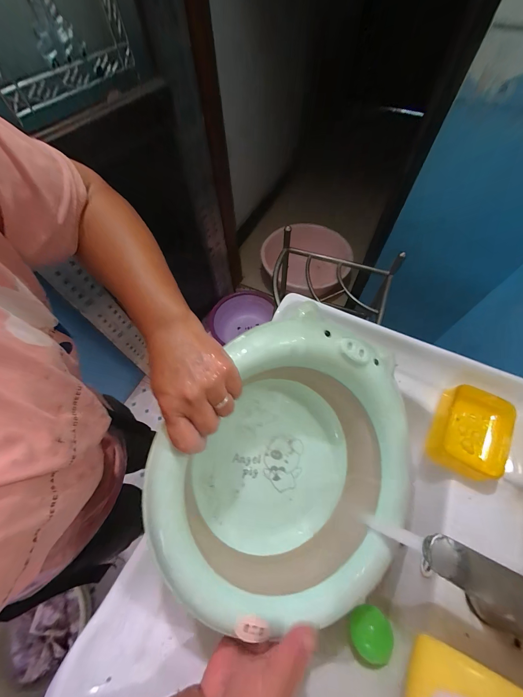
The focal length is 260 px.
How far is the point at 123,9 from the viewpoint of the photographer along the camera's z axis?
1.916 feet

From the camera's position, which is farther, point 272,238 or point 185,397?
point 272,238

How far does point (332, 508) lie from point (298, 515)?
2.04 inches

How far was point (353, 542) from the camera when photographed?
0.33 meters

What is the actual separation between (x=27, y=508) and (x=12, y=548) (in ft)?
0.08

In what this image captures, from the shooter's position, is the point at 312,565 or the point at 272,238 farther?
the point at 272,238

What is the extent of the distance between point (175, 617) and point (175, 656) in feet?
0.11

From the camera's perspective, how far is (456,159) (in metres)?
0.60

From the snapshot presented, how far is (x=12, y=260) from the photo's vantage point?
0.22m

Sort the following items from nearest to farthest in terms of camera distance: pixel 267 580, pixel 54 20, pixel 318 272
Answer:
1. pixel 267 580
2. pixel 54 20
3. pixel 318 272

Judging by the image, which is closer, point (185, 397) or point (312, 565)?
point (185, 397)

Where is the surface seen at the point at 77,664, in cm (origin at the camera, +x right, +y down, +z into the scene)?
(-19.4, 33.4, 28.0)

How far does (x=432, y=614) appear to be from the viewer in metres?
0.33

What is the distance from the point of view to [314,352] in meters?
0.32

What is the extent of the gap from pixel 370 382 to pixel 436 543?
0.17 metres

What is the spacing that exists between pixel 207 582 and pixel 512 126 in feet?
2.88

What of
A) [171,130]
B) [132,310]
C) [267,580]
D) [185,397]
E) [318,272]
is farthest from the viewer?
[318,272]

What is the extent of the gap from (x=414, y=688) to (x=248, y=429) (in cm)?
30.0

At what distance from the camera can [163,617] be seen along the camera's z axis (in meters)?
0.32

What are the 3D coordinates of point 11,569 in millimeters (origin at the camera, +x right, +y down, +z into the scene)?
(-177, 157, 188)

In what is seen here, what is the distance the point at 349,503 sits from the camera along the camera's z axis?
37.3cm

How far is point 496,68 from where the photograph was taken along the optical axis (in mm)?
447

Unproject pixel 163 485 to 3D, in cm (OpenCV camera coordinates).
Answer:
(-9.2, 12.9, 25.0)
